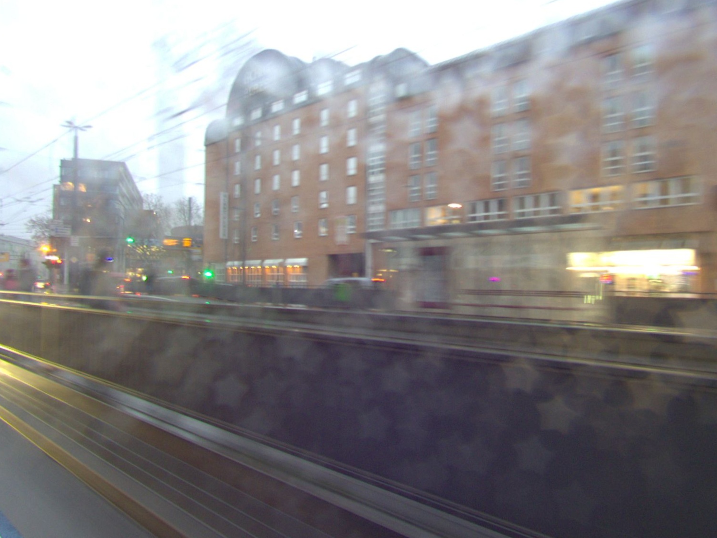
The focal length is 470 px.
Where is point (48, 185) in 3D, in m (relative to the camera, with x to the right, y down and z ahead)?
(-28.51, -7.46, 43.39)

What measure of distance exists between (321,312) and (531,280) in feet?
24.3

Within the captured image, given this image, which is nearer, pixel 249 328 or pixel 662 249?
pixel 249 328

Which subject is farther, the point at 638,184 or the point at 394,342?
the point at 638,184

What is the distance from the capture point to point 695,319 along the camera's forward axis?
11.7 m

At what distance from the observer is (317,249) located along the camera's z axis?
48.9 metres

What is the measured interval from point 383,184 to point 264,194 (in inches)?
697

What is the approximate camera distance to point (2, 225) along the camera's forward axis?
121 ft

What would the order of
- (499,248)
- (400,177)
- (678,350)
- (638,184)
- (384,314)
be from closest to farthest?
(678,350), (499,248), (384,314), (638,184), (400,177)

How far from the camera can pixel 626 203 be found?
3007cm

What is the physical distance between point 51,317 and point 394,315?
1410cm

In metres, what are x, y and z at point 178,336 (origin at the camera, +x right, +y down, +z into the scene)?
(-4.76, 1.75, 12.52)

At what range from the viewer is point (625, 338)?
9.68m

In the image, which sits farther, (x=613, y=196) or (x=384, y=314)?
(x=613, y=196)

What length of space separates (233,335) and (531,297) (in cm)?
871

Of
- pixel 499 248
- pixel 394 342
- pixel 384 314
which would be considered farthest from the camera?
pixel 384 314

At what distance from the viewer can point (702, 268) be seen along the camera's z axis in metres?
28.0

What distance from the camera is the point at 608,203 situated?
30932mm

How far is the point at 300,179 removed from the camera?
50881 millimetres

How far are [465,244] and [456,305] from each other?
200 cm

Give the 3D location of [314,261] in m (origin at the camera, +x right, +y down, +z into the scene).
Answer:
(-4.57, -0.77, 49.01)

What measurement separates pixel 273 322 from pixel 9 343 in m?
10.2

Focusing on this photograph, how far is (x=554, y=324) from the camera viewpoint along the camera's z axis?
1320 cm
